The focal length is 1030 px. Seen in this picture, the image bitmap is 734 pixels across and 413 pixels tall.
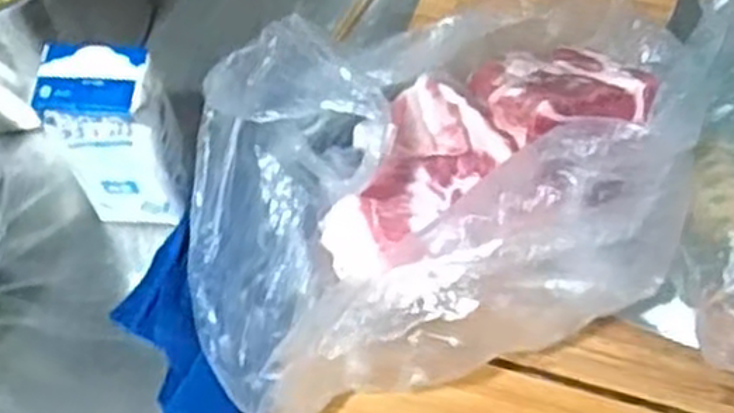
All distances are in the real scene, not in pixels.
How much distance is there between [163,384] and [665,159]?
0.298 metres

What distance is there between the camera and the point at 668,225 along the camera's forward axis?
1.666 feet

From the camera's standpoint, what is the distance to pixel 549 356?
562mm

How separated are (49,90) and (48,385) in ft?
0.580

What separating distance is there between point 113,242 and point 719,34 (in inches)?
14.88

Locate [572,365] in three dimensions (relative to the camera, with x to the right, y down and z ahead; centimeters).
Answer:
(11.2, 8.7, 55.8)

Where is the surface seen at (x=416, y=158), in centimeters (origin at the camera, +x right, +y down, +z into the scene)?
(2.7, -2.7, 56.6)

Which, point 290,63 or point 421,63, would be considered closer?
point 290,63

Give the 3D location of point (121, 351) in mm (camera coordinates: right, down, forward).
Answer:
(-143, 85, 600)

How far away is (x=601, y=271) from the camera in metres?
0.507

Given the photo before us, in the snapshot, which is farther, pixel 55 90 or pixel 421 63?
pixel 421 63

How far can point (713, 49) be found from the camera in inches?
22.59

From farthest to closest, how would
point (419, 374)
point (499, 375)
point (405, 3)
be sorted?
point (405, 3), point (499, 375), point (419, 374)

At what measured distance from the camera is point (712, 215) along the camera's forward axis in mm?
518

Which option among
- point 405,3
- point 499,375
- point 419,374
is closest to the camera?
point 419,374

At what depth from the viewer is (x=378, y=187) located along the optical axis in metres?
0.566

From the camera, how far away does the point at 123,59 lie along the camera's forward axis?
540 millimetres

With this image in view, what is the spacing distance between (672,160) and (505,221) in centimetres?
9.5

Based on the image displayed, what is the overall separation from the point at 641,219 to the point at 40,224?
368 millimetres

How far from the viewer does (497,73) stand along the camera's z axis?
58.1cm

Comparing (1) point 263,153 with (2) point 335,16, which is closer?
(1) point 263,153

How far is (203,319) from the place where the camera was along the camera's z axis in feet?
1.778

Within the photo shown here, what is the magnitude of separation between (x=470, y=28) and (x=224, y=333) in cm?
22.5
